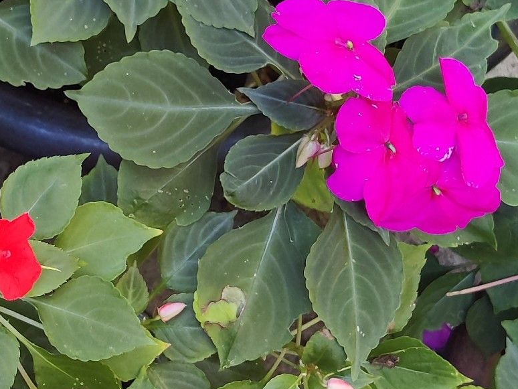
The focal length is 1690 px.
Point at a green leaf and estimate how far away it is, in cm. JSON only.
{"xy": [157, 108], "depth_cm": 65.2}
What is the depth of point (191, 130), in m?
0.656
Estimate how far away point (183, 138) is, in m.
0.655
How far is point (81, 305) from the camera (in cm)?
63.6
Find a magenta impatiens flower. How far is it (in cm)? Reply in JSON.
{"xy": [334, 45], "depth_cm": 59.8}
